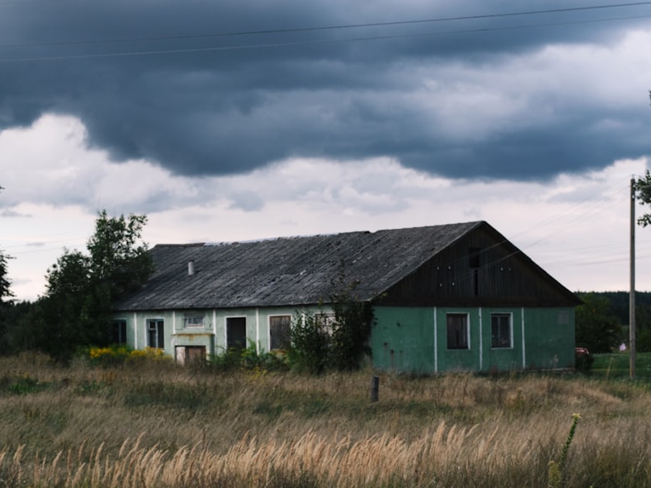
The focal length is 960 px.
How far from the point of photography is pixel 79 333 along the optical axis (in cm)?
3885

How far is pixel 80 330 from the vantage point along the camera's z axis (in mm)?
38940

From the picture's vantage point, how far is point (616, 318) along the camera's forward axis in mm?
63737

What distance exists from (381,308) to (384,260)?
335 cm

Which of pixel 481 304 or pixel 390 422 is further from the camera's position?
pixel 481 304

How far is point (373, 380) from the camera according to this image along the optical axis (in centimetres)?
1945

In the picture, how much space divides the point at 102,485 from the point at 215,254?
3500cm

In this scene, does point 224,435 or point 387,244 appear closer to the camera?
point 224,435

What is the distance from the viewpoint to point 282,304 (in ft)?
107

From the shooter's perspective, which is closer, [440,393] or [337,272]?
[440,393]

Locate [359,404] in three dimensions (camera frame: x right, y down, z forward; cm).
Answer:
(67, 317, 1890)

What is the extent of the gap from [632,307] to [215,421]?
864 inches

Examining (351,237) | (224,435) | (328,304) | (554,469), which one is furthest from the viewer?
(351,237)

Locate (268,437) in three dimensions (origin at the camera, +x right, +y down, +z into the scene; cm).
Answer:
(-69, 237, 1171)

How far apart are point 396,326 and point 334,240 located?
7455 millimetres

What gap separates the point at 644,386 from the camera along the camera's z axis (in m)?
24.6

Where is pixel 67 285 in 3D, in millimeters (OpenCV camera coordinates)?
(-10713, 1737, 39936)

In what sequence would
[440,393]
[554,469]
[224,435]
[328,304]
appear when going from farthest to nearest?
1. [328,304]
2. [440,393]
3. [224,435]
4. [554,469]

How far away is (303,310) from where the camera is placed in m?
32.1

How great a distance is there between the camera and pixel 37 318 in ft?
129

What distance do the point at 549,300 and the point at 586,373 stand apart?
3.13 meters

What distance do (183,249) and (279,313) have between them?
1445 cm

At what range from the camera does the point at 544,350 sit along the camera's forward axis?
120ft
